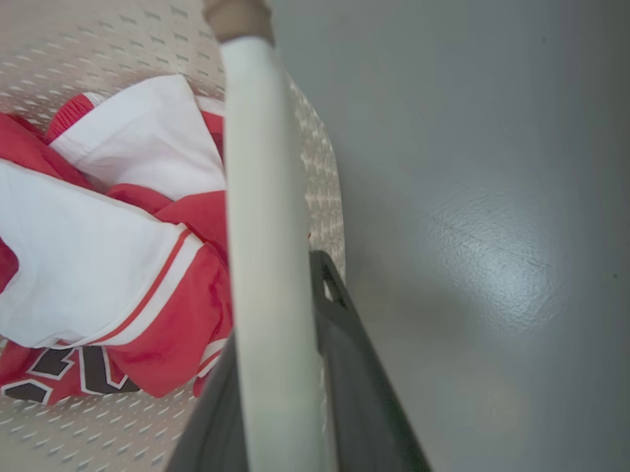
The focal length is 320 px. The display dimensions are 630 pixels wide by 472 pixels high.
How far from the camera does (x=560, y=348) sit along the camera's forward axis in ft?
0.55

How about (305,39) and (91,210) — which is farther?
(305,39)

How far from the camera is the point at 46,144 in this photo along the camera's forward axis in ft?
0.54

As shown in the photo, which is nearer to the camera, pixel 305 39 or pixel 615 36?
pixel 615 36

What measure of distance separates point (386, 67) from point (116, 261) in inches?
7.14

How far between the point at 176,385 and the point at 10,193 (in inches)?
5.42

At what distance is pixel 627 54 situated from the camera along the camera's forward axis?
0.15 metres

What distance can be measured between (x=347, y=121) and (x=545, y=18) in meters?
0.11

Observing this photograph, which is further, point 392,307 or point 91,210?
point 392,307

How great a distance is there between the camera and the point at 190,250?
161 millimetres

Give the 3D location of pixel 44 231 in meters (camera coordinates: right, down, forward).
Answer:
(-0.145, -0.003, 0.158)

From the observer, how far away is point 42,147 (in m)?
0.16

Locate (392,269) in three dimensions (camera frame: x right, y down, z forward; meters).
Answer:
(0.044, 0.019, 0.190)

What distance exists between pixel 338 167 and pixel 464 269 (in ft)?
0.29

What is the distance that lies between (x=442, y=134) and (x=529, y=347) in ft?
0.39

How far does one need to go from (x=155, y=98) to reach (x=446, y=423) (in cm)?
24.1

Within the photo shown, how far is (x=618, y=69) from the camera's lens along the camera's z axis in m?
0.15

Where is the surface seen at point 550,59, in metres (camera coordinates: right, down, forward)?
(0.114, -0.086, 0.160)

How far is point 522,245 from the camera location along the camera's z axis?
0.17m

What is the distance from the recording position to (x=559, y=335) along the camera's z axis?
0.17 m

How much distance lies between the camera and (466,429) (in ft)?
0.61
